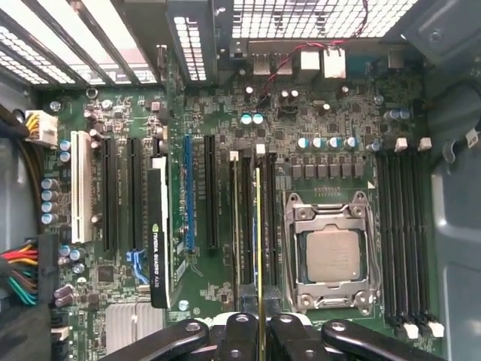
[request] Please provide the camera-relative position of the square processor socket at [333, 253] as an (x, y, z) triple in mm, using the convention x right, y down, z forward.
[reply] (76, 55, 239)
